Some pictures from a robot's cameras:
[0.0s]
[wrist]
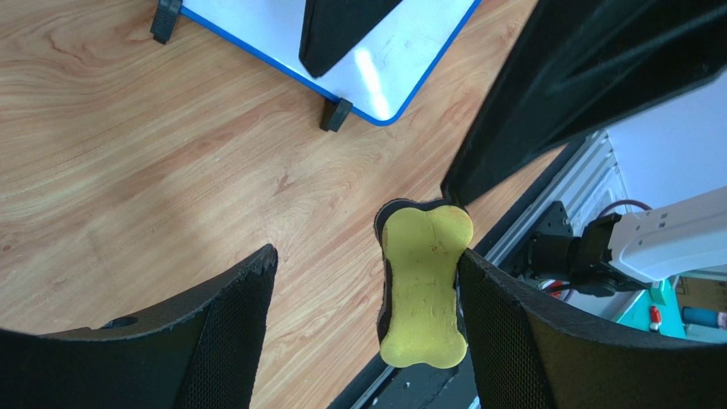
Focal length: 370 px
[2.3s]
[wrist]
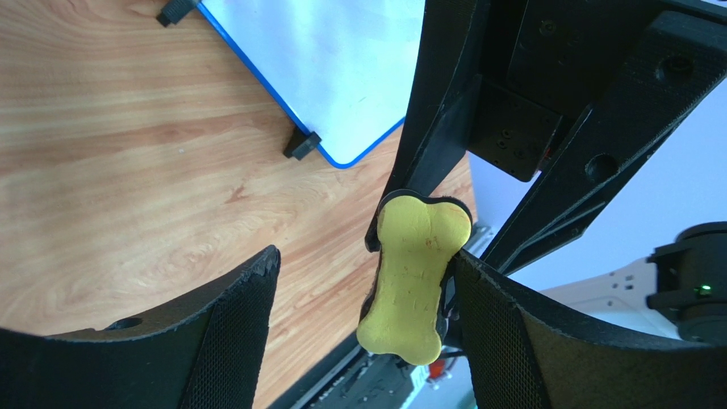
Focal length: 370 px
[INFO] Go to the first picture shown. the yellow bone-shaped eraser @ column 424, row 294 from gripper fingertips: 0.028 m
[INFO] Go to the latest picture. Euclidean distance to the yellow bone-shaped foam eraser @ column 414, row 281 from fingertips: 0.022 m
